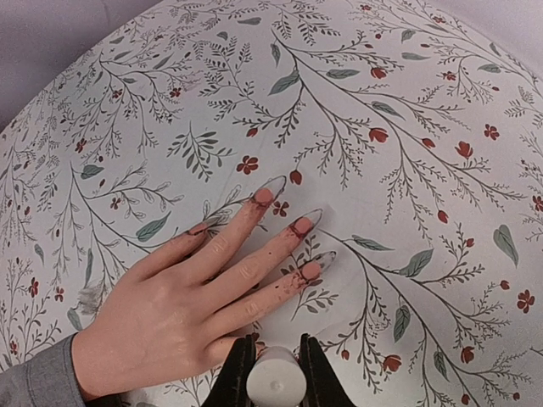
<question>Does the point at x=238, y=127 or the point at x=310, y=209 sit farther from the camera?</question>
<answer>point at x=238, y=127</answer>
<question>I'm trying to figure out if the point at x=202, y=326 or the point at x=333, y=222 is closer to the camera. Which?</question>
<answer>point at x=202, y=326</answer>
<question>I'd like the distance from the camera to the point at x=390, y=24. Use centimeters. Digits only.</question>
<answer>27</answer>
